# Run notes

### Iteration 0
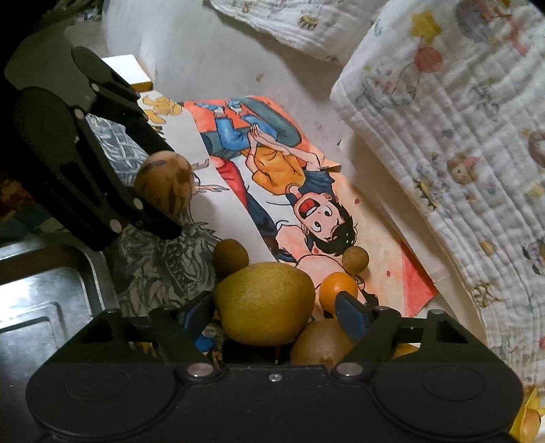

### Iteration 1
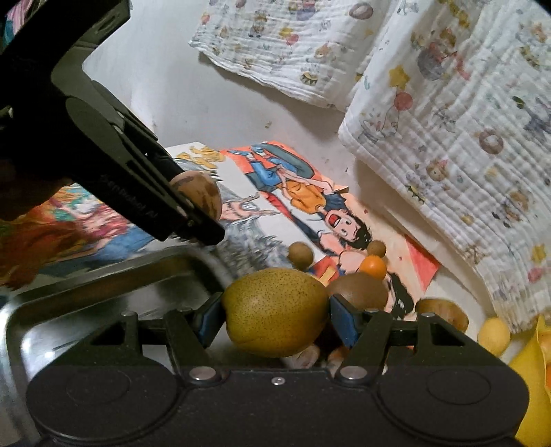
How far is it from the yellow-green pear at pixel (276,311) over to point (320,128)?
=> 382 millimetres.
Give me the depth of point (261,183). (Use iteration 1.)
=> 359 millimetres.
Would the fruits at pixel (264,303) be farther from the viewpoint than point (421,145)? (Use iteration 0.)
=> No.
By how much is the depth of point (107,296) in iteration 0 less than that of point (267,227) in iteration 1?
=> 168 millimetres.
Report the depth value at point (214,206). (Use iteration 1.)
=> 184 millimetres.
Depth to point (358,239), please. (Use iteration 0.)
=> 276 millimetres.
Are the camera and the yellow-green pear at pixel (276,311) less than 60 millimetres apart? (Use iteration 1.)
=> No.
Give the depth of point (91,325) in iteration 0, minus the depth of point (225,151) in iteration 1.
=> -324 millimetres.
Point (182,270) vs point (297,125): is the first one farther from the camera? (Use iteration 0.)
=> No.
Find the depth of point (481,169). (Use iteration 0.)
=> 167 millimetres.
